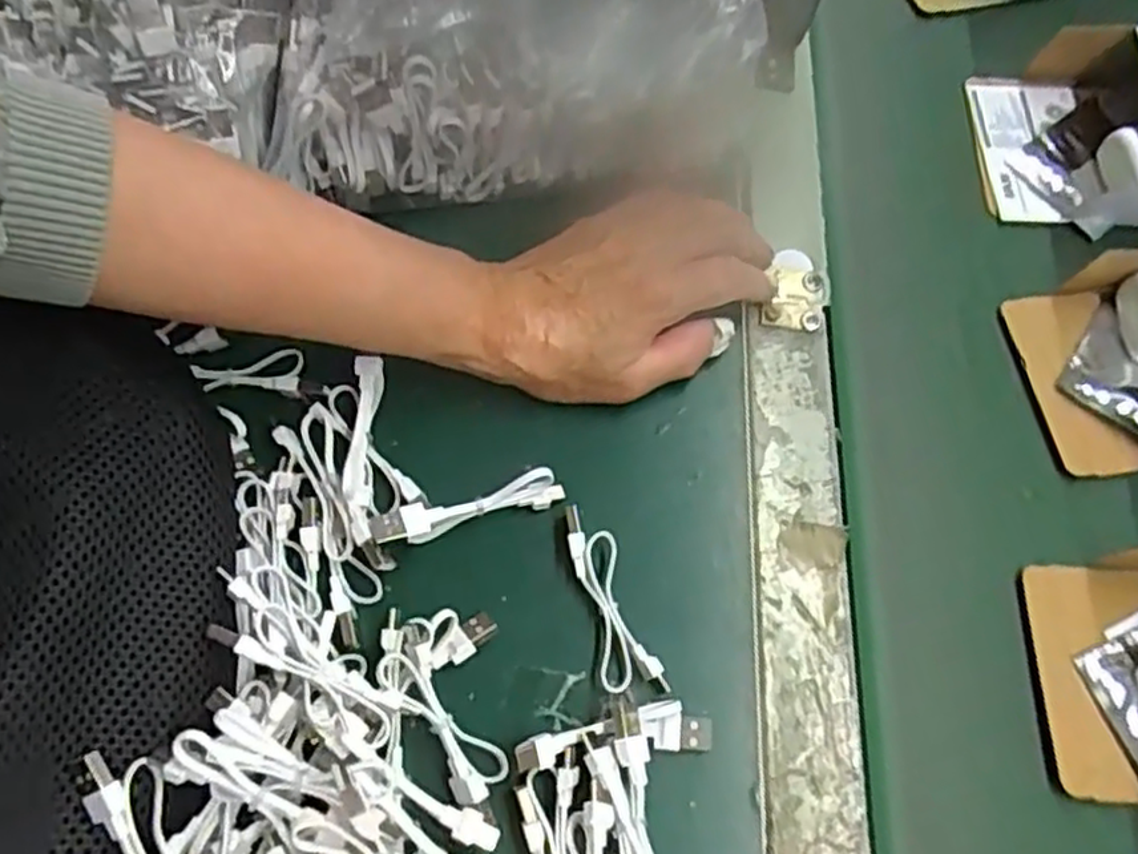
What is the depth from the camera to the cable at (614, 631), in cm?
34.5
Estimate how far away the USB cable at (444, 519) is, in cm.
35.0
